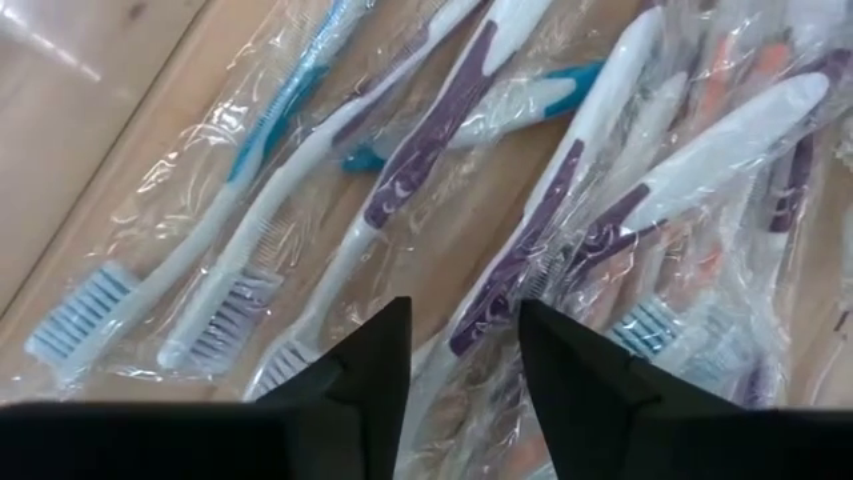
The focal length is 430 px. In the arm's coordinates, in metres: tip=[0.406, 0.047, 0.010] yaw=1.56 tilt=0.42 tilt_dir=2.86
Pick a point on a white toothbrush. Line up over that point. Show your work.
White toothbrush: at (193, 334)
Where the gripper would land: (468, 316)
Error right in the image ≈ -0.071 m
Error up in the image ≈ -0.006 m
Image right, in the arm's axes = (cos(yaw), sin(yaw)) = (cos(1.56), sin(1.56)) = (0.011, 1.000)
Image up, in the arm's axes = (-sin(yaw), cos(yaw)) = (-1.000, 0.011)
Move = error right × image right + error up × image up = -0.071 × (0.011, 1.000) + (-0.006) × (-1.000, 0.011) = (0.005, -0.071) m
Goal = tip + move = (0.406, 0.047) + (0.005, -0.071) = (0.411, -0.024) m
Length of the move = √(0.005² + (-0.071)²) = 0.071 m
Lined up already (within 0.02 m)? 0.071 ≥ 0.02, so no
